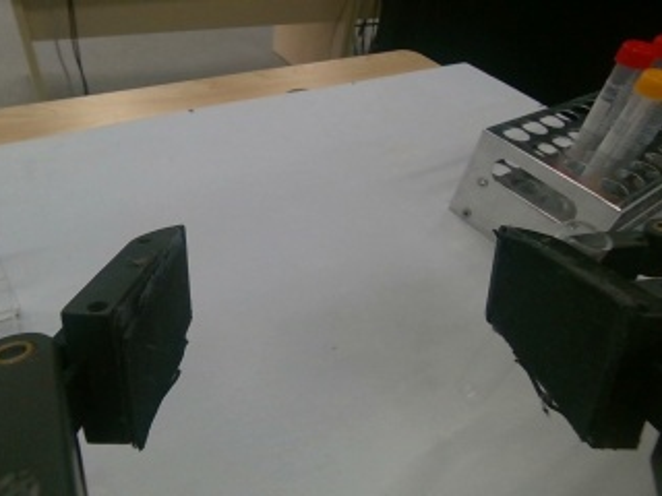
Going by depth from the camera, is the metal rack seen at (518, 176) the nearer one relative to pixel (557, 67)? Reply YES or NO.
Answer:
YES
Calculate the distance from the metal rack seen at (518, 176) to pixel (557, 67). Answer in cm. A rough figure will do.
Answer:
89
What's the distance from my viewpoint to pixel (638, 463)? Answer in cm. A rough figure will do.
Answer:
24
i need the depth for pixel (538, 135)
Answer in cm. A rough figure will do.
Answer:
33
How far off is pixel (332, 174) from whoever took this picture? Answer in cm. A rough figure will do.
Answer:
38
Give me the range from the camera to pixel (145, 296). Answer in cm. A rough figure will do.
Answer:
8
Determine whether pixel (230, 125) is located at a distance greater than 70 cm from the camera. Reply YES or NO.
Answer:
NO
